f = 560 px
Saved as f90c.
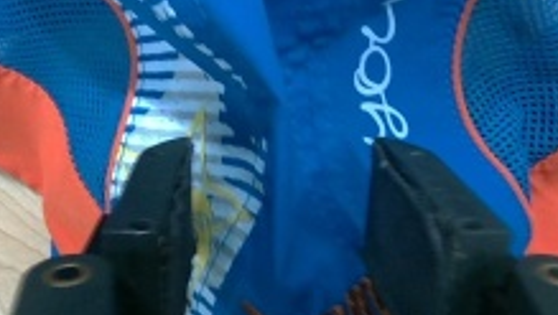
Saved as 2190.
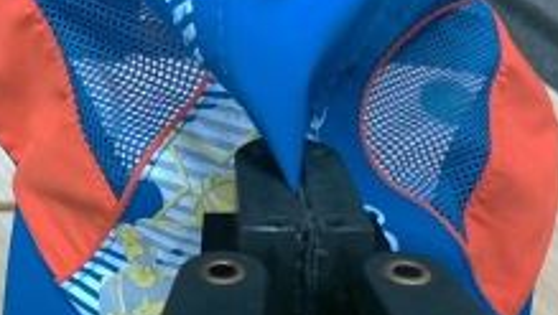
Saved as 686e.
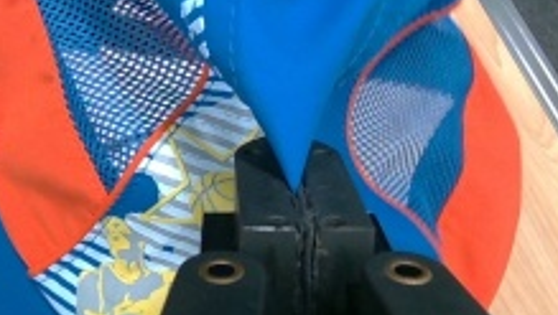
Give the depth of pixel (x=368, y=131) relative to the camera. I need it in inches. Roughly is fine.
5 inches

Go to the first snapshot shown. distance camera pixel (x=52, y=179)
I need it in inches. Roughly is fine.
6 inches

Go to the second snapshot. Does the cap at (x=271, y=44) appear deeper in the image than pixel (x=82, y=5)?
No

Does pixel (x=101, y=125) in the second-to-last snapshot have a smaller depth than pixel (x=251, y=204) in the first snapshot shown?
No

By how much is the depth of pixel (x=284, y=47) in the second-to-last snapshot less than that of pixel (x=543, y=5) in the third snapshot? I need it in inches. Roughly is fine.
50 inches

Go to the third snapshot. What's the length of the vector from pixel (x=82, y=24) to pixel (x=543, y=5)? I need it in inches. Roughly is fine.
57 inches

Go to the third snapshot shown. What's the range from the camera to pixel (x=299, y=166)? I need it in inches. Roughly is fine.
4 inches

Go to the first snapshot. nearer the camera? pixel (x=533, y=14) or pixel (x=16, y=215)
Pixel (x=533, y=14)

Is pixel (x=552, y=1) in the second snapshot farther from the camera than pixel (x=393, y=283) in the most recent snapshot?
Yes

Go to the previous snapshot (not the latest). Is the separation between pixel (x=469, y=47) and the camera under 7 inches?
Yes

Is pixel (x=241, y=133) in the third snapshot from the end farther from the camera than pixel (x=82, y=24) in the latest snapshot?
No

